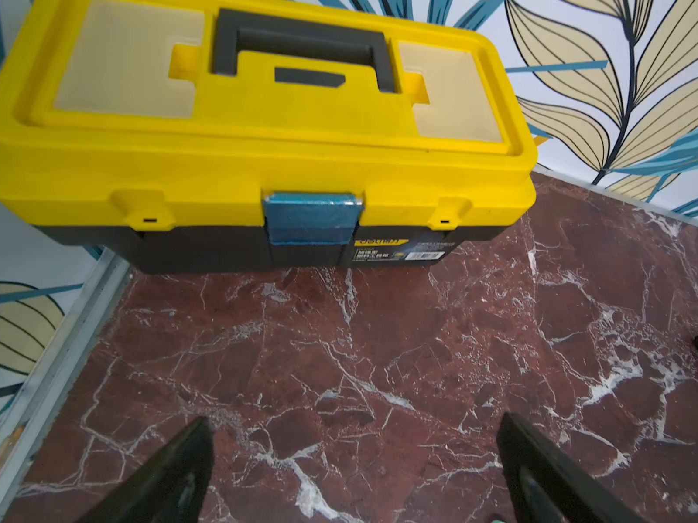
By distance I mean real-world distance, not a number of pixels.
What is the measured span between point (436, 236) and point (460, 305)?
118 mm

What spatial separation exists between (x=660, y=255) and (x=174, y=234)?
2.192 feet

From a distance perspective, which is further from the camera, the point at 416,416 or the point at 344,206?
the point at 416,416

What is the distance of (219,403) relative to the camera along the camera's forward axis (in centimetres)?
27.8

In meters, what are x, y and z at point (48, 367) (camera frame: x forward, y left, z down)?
(0.302, 0.300, 0.099)

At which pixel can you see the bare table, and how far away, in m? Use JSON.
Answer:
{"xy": [347, 354], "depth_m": 0.314}

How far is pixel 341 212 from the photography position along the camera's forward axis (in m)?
0.206

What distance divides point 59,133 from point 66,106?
2.0 centimetres

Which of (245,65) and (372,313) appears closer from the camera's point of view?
(245,65)

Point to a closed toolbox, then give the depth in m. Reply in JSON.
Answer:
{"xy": [255, 149], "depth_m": 0.172}

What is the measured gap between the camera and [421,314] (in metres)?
0.346

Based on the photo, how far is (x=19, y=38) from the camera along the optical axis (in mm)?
171

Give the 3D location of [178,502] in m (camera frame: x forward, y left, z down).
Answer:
(0.081, 0.046, 0.061)

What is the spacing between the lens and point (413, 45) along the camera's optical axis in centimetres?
24.0

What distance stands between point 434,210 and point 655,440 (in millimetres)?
401

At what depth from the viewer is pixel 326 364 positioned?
0.307 metres

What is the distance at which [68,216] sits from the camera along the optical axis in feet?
0.585

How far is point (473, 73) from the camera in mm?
243

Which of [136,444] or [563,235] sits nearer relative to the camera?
[136,444]
